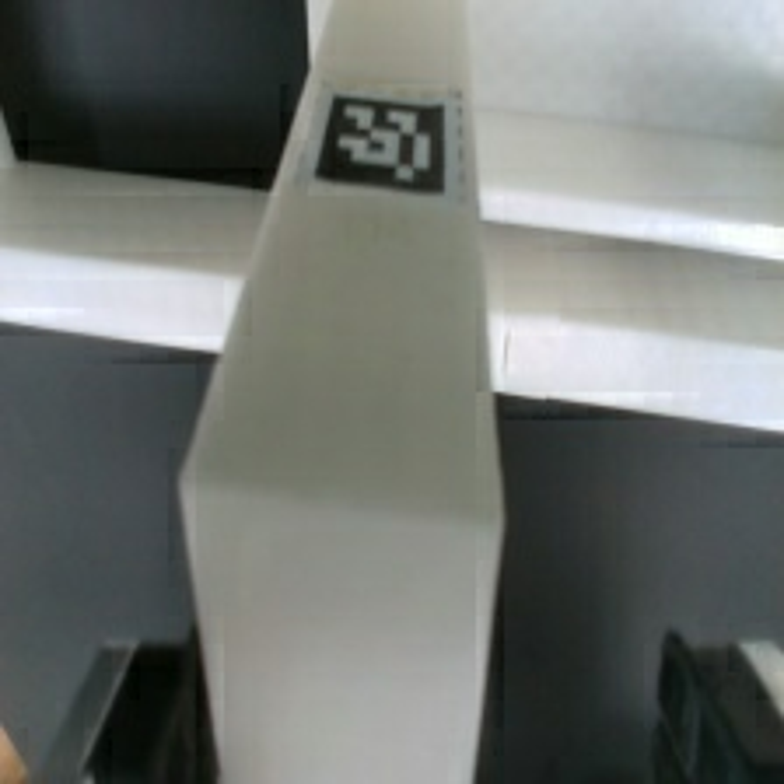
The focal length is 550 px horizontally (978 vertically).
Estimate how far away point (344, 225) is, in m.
0.076
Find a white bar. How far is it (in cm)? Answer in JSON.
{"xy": [341, 495], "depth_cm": 5.2}
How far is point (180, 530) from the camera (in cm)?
30.4
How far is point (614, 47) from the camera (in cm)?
17.1
